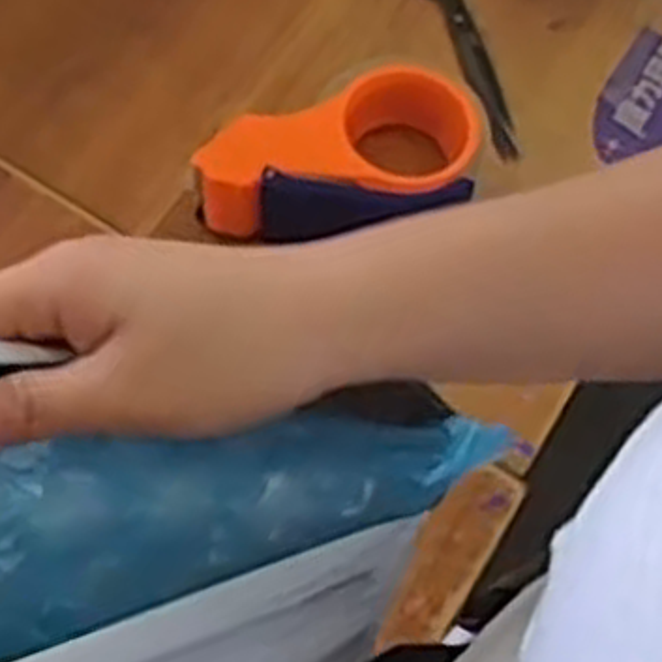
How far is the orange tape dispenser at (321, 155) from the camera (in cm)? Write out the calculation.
Edges: (196, 200), (483, 120)
Real size ≈ 16.5 cm
Apparent size = √((483 − 196)² + (200 − 120)²) = 298 px
Focal length ≈ 1370 px
Depth = focal length × real size ÷ apparent size = 1370 × 16.5 ÷ 298 = 75.9 cm
